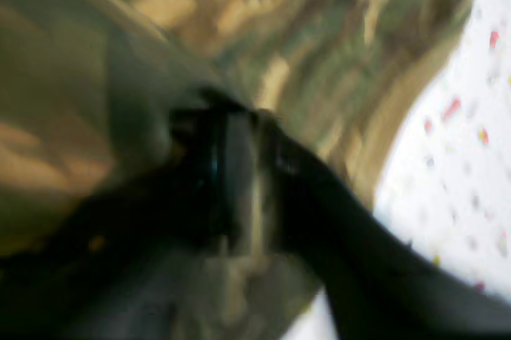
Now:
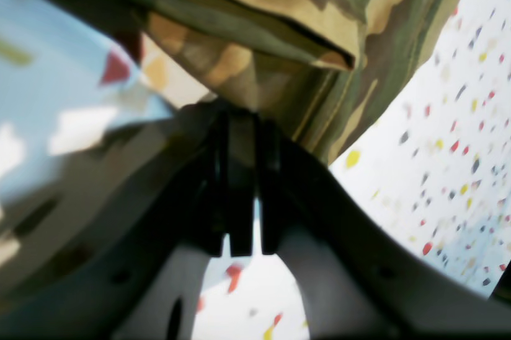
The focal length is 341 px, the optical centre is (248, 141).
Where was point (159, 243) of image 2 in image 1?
on the gripper
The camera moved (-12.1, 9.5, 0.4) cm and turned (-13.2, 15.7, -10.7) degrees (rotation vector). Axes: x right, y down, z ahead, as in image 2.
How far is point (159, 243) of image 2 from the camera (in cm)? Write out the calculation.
Match in image 1: it moves with the camera, so can't triangulate
Depth ~ 6.3 cm
